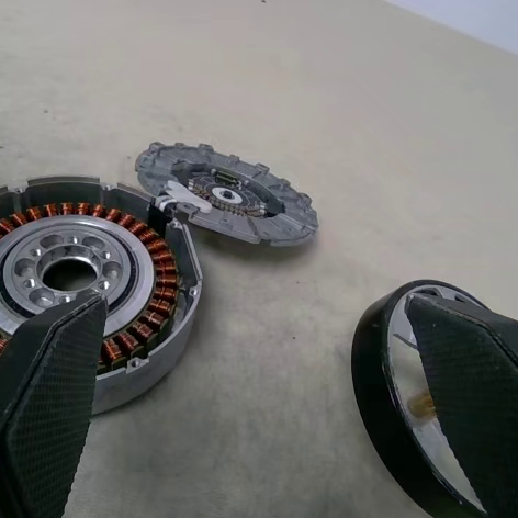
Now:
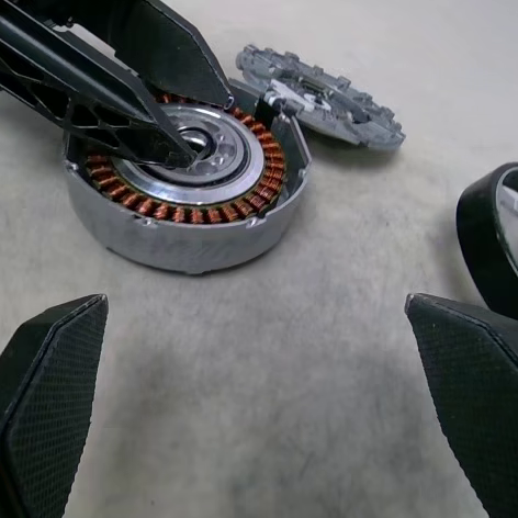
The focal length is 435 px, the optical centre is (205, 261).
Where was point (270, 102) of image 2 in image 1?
[161, 208]
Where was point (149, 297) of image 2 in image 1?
hidden
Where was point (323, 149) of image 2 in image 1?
[231, 248]
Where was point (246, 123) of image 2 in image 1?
[135, 232]
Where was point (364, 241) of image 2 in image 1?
[265, 361]
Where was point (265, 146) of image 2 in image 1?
[156, 258]
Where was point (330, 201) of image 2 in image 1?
[234, 312]
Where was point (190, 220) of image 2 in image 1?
hidden
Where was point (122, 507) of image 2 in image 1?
out of view
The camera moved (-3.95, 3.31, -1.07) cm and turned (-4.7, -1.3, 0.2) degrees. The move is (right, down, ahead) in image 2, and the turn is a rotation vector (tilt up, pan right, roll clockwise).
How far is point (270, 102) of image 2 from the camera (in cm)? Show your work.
Same point in image 1: (161, 208)
Lens distortion: small
Without the rotation = (161, 208) rotated by (4.7, 1.3, -0.2) degrees = (170, 172)
Parallax in x = 170 - 270 = -100 px
Pixels from centre = 170 - 205 = -35 px
Depth = (focal length * move right - pixels from centre * move ahead) / parallax = (435 * (-3.95) - (-35) * (-1.07)) / (-100) = (-1718.25 - 37.45) / (-100) = -1755.7 / (-100) = 17.6 cm
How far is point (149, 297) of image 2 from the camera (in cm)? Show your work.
Same point in image 1: hidden, so can't triangulate
Depth by eye: about 14.8 cm
